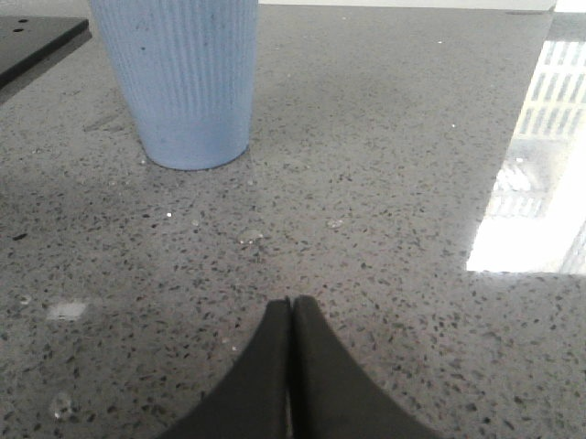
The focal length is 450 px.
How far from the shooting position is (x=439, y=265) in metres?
0.18

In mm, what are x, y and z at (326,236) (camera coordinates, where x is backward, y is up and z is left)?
(-192, -11, -13)

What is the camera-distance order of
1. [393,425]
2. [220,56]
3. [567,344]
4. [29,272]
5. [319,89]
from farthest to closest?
[319,89] > [220,56] > [29,272] > [567,344] > [393,425]

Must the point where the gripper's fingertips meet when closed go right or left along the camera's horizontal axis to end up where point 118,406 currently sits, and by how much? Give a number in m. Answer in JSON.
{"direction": "left", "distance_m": 0.052}

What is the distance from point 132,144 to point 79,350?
0.446 ft

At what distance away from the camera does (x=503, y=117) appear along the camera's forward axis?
28.5 centimetres

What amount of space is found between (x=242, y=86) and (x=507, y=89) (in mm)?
206

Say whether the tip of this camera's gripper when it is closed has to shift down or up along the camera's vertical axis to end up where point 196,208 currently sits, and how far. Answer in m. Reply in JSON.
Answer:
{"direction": "up", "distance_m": 0.033}

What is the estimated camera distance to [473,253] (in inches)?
7.28

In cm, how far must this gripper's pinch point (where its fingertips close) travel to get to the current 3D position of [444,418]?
5.2

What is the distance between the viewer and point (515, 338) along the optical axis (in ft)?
0.50

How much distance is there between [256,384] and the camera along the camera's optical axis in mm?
76

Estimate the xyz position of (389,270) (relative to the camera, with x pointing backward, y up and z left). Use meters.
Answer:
(-0.176, -0.024, -0.037)

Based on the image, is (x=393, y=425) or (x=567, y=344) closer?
(x=393, y=425)

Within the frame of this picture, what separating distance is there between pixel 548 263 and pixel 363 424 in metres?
0.15

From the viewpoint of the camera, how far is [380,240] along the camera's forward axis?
190mm

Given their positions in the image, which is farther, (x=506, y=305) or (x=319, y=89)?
(x=319, y=89)

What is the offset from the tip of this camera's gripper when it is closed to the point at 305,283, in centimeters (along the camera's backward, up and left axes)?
(-5.3, 0.4, -0.3)

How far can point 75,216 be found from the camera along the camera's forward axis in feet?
0.66

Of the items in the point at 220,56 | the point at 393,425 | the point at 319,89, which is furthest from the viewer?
the point at 319,89

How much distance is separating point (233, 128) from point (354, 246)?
0.09 meters

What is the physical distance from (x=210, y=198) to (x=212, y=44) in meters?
0.07

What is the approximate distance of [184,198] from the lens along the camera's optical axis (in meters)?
0.21

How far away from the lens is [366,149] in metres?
0.25

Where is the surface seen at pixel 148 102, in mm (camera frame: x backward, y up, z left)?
(-205, 49, 67)

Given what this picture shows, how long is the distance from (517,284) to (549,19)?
15.99 inches

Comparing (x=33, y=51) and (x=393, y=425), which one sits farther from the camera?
(x=33, y=51)
